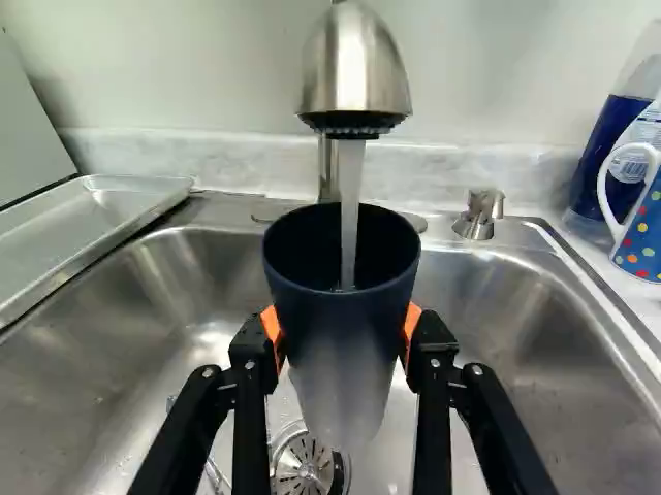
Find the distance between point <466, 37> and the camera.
Roughly 31.0 centimeters.

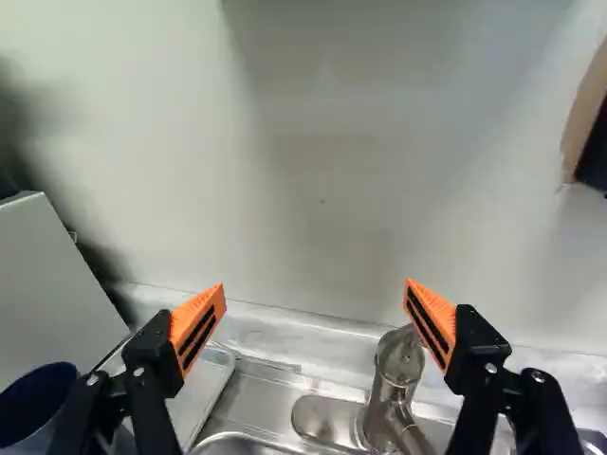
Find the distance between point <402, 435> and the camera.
Roughly 19.6 centimeters.

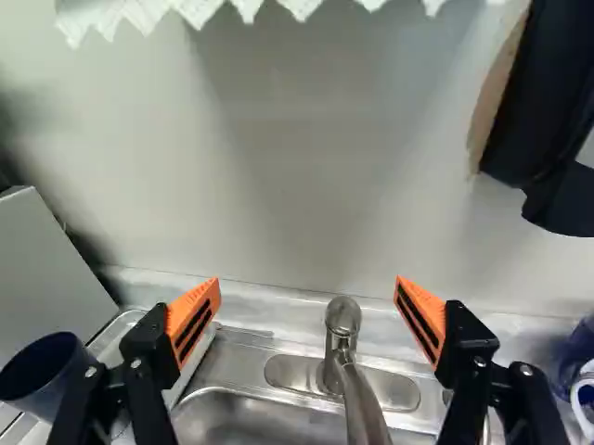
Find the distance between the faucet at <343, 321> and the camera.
Roughly 27.5 centimeters.

